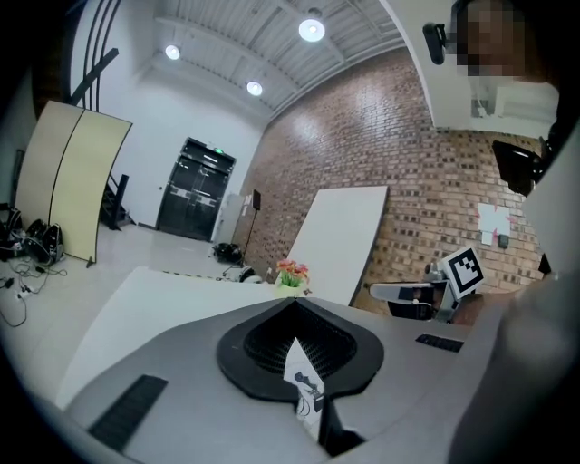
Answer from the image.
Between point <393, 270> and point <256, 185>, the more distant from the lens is point <256, 185>.
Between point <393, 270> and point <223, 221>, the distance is 4.3m.
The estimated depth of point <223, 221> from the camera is 4.0m.
